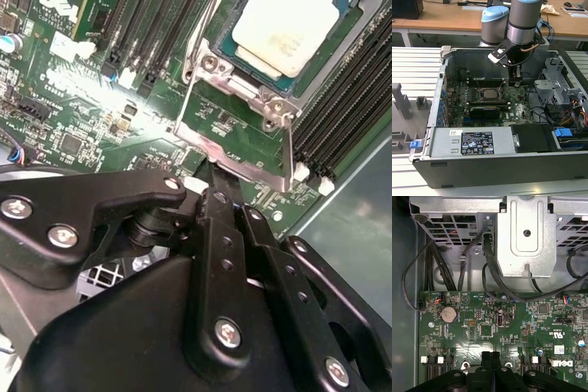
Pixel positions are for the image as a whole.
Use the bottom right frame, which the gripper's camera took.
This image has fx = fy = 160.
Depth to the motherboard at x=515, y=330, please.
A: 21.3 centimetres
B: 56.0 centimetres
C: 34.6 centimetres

A

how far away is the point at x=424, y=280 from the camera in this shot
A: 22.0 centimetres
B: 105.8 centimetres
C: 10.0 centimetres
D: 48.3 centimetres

A

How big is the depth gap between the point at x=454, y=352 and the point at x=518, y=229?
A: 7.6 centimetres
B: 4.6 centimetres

A

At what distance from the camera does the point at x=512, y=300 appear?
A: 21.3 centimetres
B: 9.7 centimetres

A

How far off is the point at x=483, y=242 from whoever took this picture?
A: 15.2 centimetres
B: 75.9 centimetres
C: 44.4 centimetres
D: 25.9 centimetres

A

